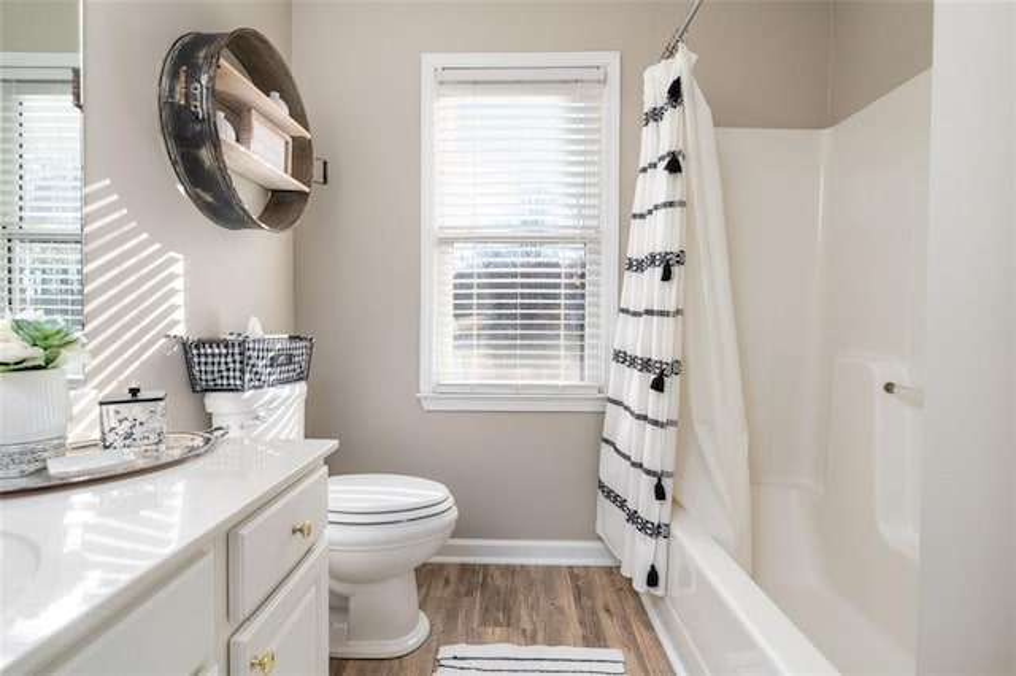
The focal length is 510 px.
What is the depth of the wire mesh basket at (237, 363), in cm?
145.9
